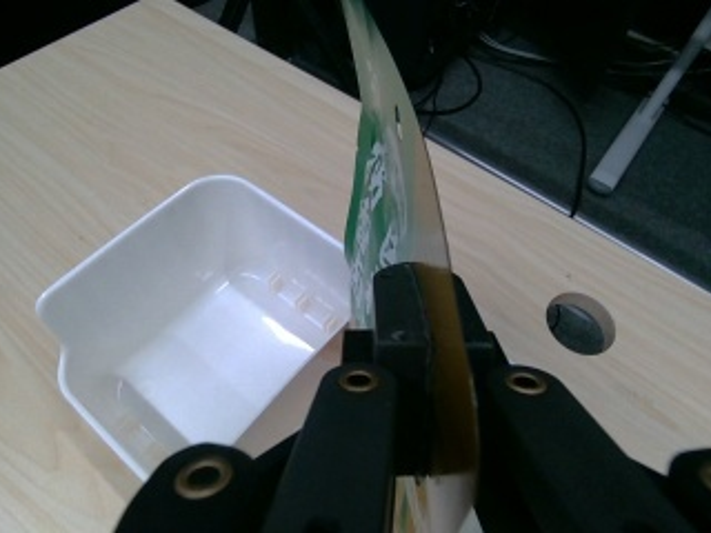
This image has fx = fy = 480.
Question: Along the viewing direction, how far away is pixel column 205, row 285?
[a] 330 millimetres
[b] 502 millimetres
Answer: a

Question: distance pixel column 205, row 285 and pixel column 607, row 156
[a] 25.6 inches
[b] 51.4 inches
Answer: b

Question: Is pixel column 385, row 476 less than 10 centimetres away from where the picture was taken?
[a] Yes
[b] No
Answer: a

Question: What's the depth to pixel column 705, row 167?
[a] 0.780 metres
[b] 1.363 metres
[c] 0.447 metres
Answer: b

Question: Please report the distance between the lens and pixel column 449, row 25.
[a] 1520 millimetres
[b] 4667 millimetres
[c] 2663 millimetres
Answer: a

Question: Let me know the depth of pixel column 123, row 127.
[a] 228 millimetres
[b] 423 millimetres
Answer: b

